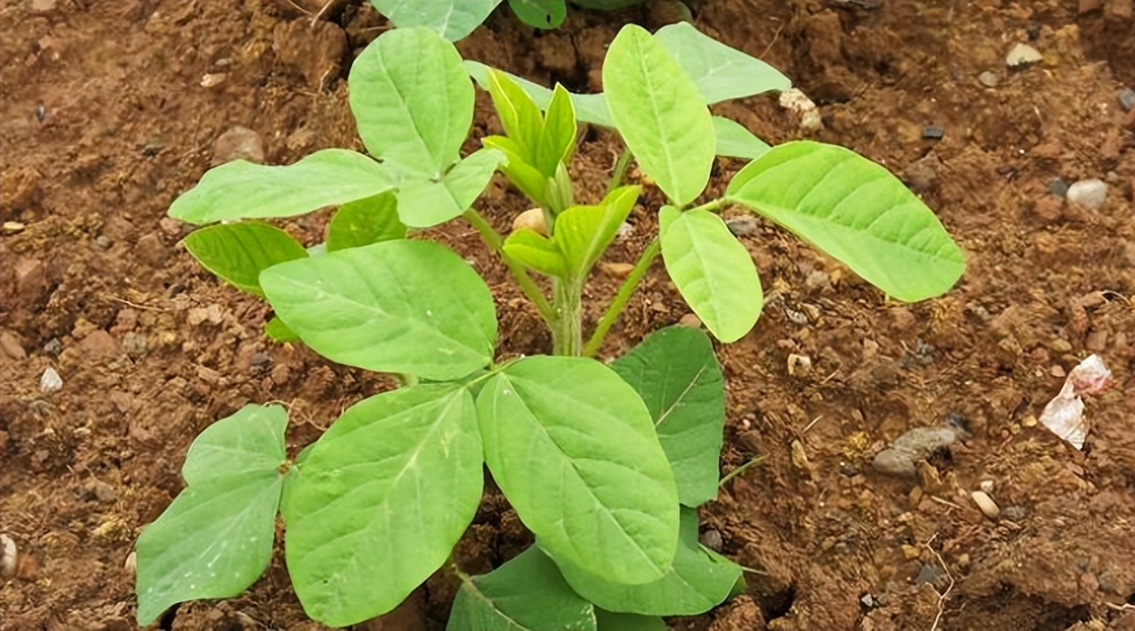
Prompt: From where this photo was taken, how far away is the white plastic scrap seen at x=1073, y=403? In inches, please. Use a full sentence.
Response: The depth of the white plastic scrap seen at x=1073, y=403 is 23.7 inches.

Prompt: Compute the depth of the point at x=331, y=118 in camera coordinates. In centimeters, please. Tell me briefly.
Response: The point at x=331, y=118 is at a depth of 68.0 centimeters.

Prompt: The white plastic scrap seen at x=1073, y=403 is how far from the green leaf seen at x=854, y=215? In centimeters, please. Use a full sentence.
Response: A string stretched from the green leaf seen at x=854, y=215 to the white plastic scrap seen at x=1073, y=403 would measure 16.9 centimeters.

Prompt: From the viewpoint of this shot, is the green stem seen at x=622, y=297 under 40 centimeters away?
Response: no

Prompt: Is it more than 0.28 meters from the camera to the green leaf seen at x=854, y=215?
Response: yes

